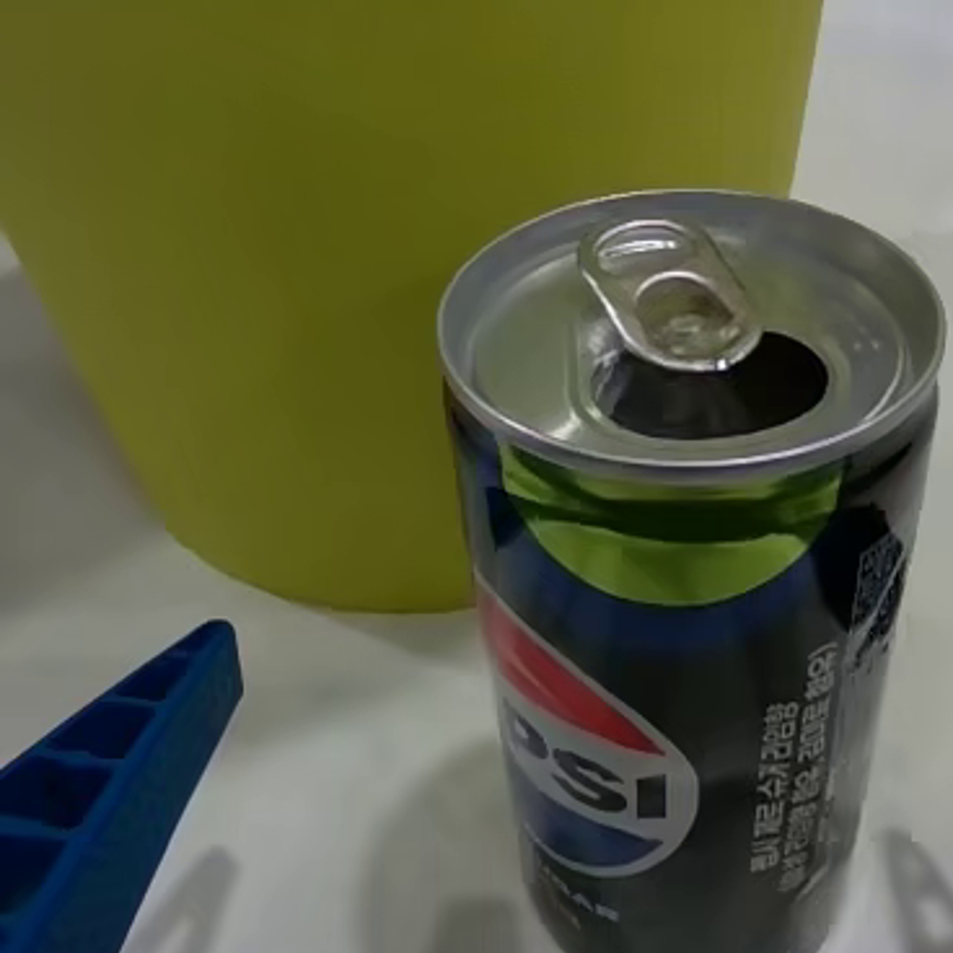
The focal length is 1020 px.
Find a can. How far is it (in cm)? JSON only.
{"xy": [692, 495], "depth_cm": 8.8}
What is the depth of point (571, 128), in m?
0.147
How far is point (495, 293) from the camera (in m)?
0.110
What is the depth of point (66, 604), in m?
0.212
